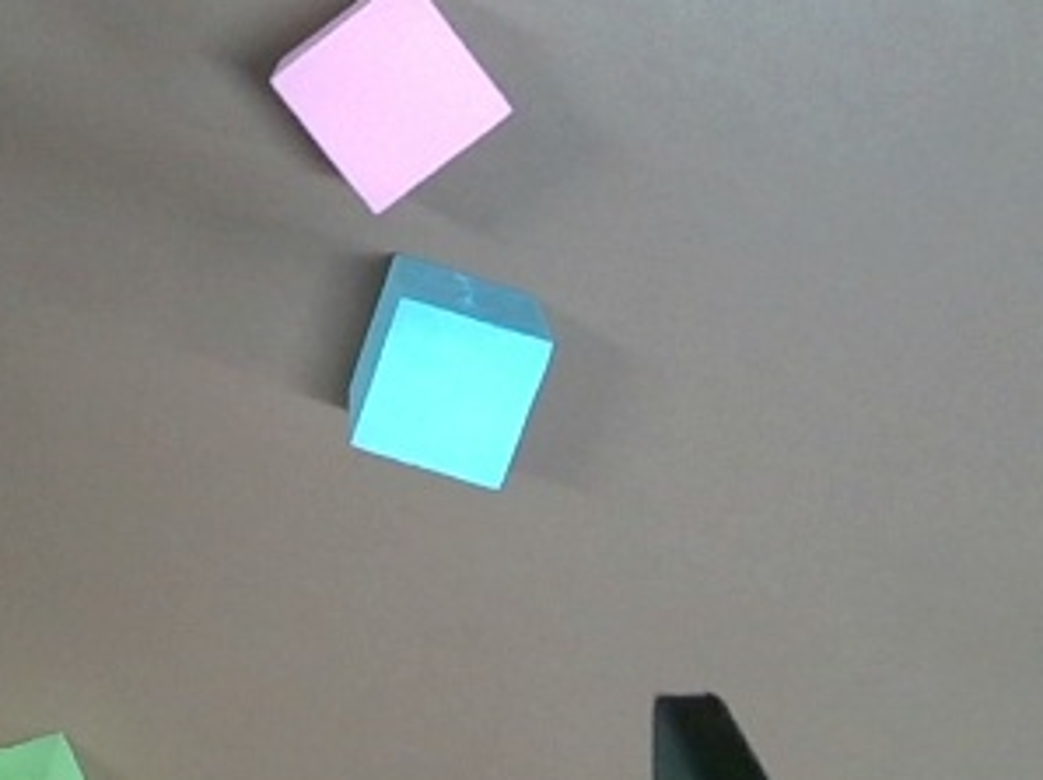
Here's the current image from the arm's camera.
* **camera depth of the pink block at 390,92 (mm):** 459
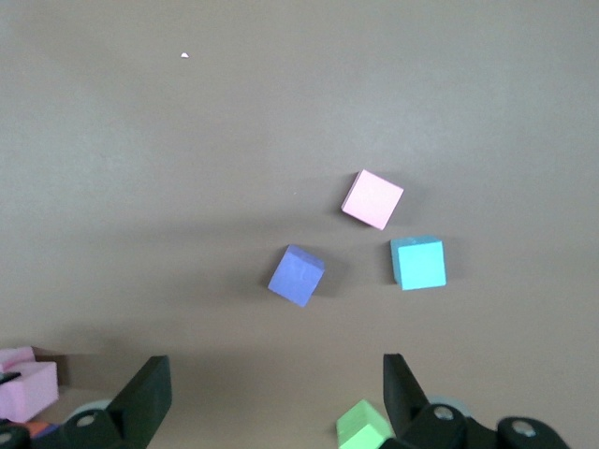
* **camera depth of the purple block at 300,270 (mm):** 498
